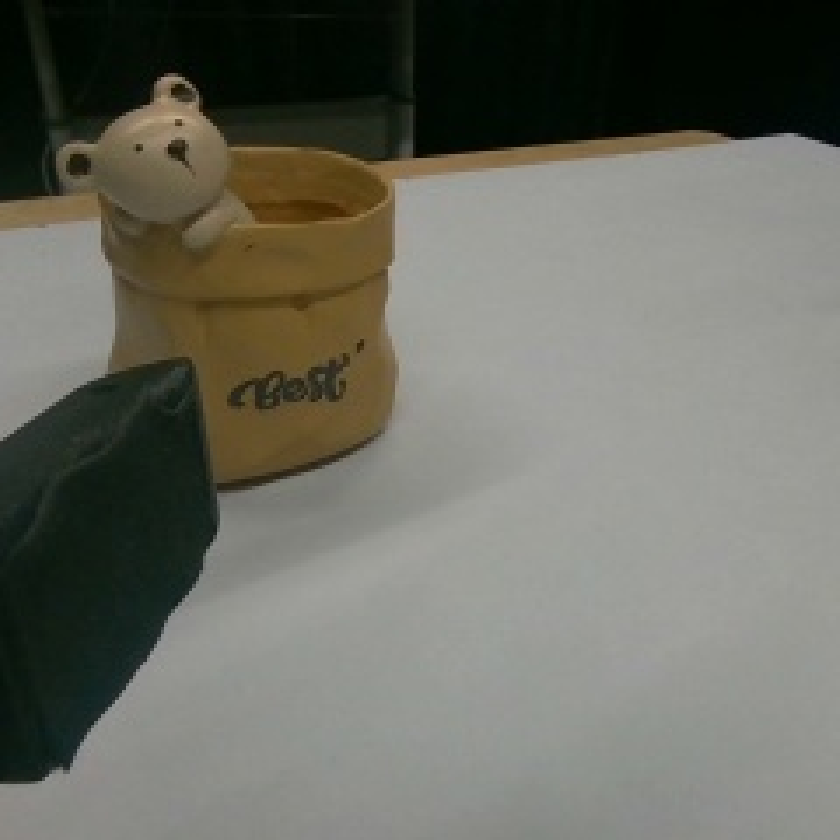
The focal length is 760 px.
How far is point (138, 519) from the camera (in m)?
0.073
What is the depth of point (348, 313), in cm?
20.7
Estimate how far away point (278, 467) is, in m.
0.217
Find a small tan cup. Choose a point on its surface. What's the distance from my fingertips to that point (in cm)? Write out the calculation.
Where the fingertips would meet: pixel (585, 433), depth ≈ 11.2 cm
Small tan cup: pixel (264, 306), depth ≈ 19.0 cm
Forward = object depth - fingertip depth = 19.0 - 11.2 = 7.8 cm
Right of the fingertips ≈ -7.3 cm
Down from the fingertips ≈ -3.0 cm
Total distance = sqrt(forward^2 + right^2 + down^2) = sqrt(7.8^2 + (-7.3)^2 + (-3.0)^2) = 11.1 cm
